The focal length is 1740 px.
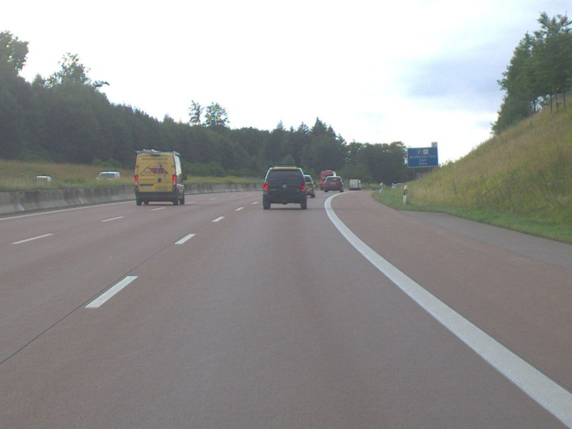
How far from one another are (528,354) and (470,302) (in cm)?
583

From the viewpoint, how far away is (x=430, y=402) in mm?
11682

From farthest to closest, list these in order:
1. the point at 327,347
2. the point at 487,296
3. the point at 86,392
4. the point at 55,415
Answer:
the point at 487,296, the point at 327,347, the point at 86,392, the point at 55,415

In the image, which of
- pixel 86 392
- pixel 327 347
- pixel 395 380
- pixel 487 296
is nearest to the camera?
pixel 86 392

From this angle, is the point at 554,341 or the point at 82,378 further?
the point at 554,341

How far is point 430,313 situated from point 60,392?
7.63 meters

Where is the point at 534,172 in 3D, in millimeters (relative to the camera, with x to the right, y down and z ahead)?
(10112, -1704, 71116)

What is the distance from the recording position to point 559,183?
6537 centimetres

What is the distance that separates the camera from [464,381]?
1275cm

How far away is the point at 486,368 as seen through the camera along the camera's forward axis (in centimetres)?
1367

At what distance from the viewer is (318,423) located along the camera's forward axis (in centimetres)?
1066

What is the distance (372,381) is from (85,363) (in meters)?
2.45

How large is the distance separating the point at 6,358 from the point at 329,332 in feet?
12.1

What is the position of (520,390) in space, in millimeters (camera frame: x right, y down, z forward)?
(1646, 1225, 12295)

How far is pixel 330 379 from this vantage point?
507 inches

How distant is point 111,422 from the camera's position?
10.6 meters

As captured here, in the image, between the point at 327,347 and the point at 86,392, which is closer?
the point at 86,392

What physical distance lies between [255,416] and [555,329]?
6810 millimetres

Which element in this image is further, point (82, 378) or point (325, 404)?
point (82, 378)

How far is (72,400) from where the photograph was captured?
38.4 feet

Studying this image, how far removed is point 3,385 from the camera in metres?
12.3

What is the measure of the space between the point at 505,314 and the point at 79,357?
6080 millimetres

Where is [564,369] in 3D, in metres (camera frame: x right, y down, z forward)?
(2.17, 1.20, 13.62)
